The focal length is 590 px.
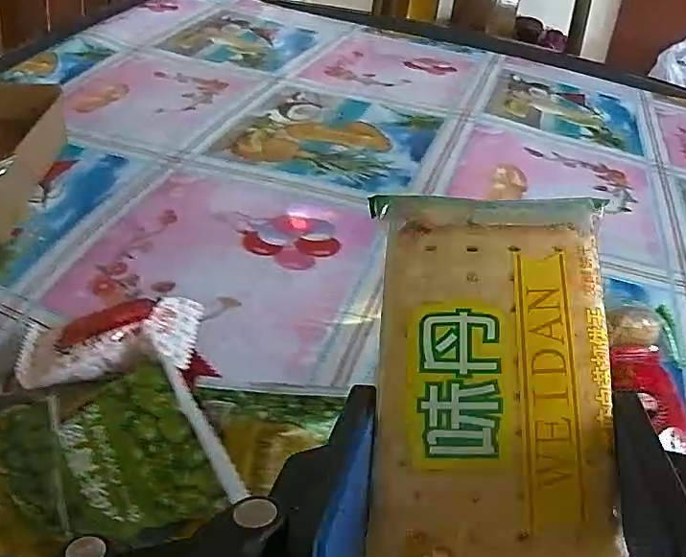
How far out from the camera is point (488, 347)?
4.50 inches

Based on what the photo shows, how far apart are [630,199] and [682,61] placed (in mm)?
1168

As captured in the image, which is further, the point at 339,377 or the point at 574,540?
the point at 339,377

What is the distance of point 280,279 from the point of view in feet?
0.859

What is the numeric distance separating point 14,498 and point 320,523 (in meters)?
0.117

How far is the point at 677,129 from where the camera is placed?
439mm

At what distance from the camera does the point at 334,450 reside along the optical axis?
0.330 ft

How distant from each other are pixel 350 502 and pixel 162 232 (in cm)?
21.9

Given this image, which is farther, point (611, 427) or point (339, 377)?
point (339, 377)

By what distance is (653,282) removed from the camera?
0.273 meters

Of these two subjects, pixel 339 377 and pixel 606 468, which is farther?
pixel 339 377

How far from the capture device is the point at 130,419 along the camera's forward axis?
0.156 metres

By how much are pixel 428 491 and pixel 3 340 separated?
0.203m

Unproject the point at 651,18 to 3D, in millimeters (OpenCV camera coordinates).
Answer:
(794, -702, 1302)

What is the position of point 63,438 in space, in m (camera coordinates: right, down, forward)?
(-0.078, 0.043, 0.144)

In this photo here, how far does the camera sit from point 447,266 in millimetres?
127

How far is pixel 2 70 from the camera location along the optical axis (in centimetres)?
44.0

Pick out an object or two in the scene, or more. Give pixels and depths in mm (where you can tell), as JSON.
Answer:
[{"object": "colourful fruit-print cloth", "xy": [307, 123], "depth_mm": 390}, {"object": "green snack bag", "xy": [96, 468], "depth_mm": 145}, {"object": "red pack", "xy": [643, 382]}, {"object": "yellow-green Weidan cracker pack", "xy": [494, 410], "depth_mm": 108}, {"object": "red-white wrapper", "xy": [106, 338], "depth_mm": 203}]
